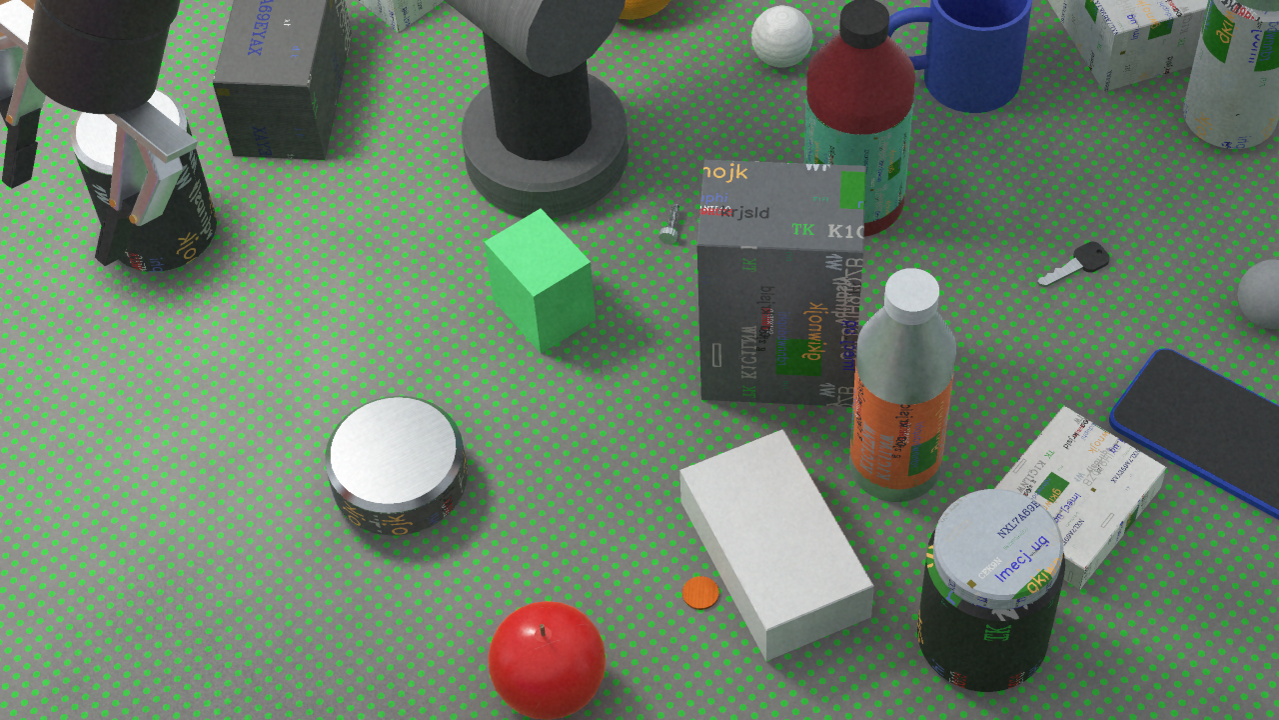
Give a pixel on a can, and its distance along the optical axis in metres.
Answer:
[396, 465], 1.408 metres

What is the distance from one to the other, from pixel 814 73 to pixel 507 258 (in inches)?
8.88

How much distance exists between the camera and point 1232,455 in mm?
1421

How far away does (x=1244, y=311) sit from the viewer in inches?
57.89

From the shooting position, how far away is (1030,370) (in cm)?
147.2

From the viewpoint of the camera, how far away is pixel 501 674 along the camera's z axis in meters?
1.311

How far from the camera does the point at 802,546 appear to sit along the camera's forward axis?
1360 millimetres

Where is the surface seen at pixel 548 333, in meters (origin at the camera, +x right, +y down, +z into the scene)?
(-0.059, -0.017, 1.483)

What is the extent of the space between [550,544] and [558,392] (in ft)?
0.367

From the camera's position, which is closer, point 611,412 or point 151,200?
point 151,200

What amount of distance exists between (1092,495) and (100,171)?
647 mm

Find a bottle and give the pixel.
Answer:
(902, 391)

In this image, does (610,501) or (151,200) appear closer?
(151,200)

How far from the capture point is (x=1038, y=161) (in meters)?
1.570

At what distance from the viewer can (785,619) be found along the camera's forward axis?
1333mm

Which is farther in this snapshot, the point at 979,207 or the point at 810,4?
the point at 810,4

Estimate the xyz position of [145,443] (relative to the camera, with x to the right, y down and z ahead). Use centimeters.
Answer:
(-31.3, 5.3, 146.6)

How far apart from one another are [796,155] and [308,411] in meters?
0.377

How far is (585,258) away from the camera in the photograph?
1459 mm
